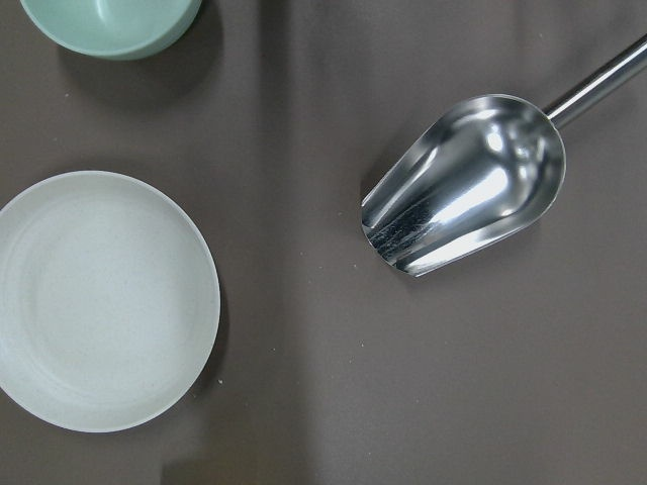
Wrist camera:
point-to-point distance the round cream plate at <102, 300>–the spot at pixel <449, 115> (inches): 11.9
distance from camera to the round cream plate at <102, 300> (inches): 14.7
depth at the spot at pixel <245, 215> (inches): 14.4
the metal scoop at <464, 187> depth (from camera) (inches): 13.3
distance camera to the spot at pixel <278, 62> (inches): 14.2
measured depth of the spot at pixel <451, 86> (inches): 14.0
